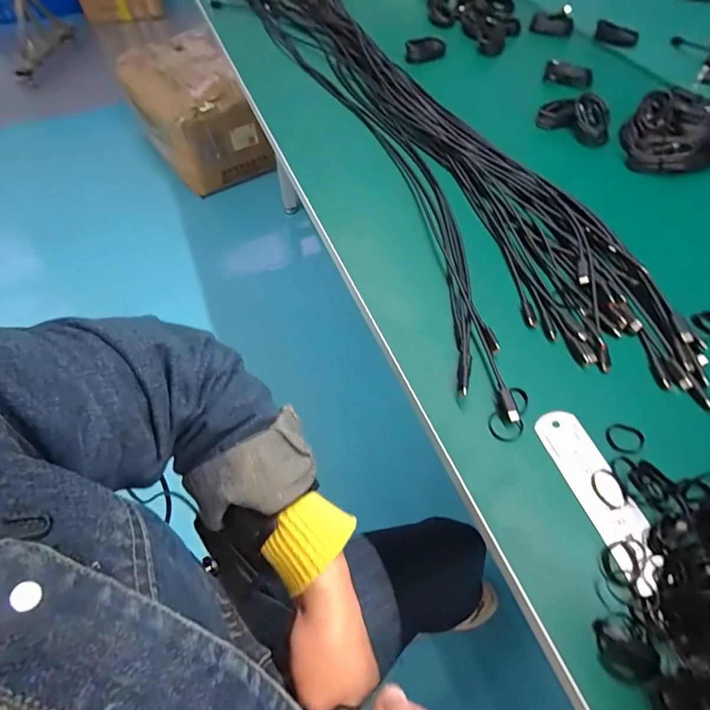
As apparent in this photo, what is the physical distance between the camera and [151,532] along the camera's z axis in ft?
0.640

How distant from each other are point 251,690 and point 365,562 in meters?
0.309

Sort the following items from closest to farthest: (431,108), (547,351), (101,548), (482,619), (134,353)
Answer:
(101,548) < (134,353) < (547,351) < (431,108) < (482,619)

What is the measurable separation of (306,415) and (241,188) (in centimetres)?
109.1

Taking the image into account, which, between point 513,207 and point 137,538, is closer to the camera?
point 137,538

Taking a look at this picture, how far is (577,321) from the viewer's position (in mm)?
415

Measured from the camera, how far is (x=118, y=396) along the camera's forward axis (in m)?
0.236

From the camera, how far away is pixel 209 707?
0.543 feet

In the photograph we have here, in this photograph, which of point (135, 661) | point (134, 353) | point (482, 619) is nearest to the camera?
point (135, 661)

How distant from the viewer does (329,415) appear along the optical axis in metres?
1.650

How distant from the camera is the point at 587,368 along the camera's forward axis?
395 mm

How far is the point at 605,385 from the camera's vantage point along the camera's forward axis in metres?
0.385

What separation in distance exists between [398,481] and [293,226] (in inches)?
46.44

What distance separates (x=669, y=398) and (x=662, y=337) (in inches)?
2.37

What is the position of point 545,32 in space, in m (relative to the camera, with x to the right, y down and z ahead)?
(0.364, -0.617, 0.842)

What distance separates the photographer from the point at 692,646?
258 millimetres

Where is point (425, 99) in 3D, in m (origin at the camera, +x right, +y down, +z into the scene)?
(0.106, -0.384, 0.661)

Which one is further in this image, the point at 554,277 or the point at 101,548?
the point at 554,277

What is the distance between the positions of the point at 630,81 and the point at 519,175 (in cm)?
36.4

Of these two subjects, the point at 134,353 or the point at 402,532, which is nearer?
the point at 134,353

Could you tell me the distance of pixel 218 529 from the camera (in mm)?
323

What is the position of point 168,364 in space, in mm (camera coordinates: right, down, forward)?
(-117, 6, 277)

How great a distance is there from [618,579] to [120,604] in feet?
0.984
